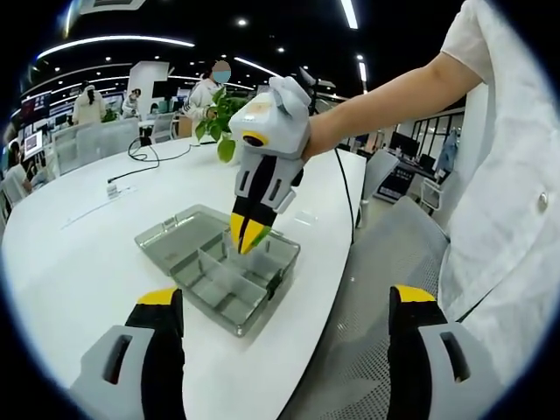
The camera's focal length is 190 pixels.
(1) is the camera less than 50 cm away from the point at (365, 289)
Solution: Yep.
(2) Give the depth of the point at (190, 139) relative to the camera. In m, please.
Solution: About 1.096 m.
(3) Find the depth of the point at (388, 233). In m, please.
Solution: About 0.292 m.
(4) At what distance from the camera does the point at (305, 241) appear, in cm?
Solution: About 37.0 cm.
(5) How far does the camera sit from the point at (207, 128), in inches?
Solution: About 24.5 in.
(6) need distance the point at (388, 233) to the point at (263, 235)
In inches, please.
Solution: About 8.9 in.
